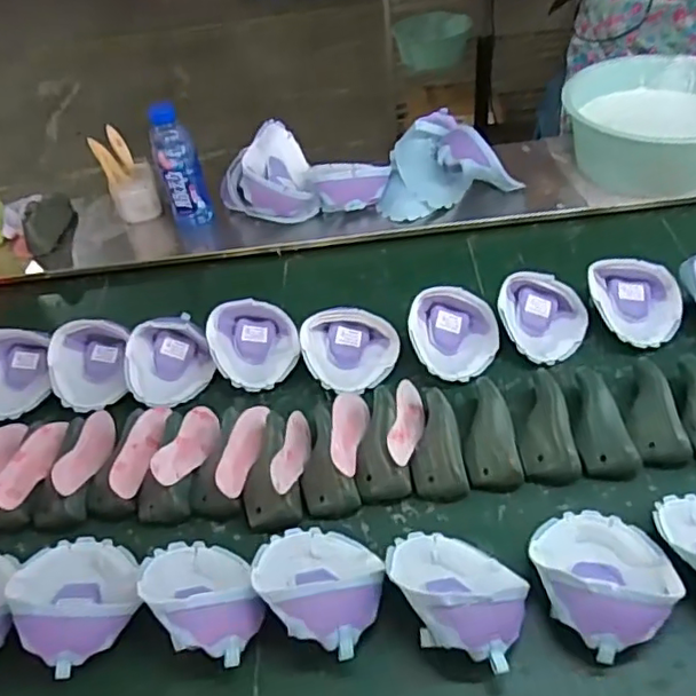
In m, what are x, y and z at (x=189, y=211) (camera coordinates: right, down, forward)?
(-0.279, -0.241, 1.158)

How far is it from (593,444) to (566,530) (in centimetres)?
11.6

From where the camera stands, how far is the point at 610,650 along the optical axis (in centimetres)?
57.5

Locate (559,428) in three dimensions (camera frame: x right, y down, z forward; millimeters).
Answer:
(239, 92, 746)

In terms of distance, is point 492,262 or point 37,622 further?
point 492,262

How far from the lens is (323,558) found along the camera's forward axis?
27.12 inches

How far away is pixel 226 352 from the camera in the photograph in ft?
2.98

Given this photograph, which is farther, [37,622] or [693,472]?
[693,472]

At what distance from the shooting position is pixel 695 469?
2.481ft

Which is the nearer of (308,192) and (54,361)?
(54,361)

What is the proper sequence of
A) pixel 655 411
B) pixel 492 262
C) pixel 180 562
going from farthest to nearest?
1. pixel 492 262
2. pixel 655 411
3. pixel 180 562

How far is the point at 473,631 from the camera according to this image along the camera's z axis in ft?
1.87

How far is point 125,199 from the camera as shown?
3.868ft

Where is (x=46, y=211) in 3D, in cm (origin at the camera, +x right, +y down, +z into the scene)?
(-54.0, -24.5, 117.9)

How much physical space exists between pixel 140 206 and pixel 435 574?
2.835 ft

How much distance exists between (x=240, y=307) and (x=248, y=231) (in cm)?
31.9

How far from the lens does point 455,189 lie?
116.1 cm

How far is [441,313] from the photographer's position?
906 millimetres

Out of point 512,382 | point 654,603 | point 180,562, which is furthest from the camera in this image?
point 512,382

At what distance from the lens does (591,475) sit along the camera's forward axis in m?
0.74

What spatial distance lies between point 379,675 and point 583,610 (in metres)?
0.19

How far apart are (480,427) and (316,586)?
0.893 feet

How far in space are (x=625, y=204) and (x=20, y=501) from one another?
1.00m
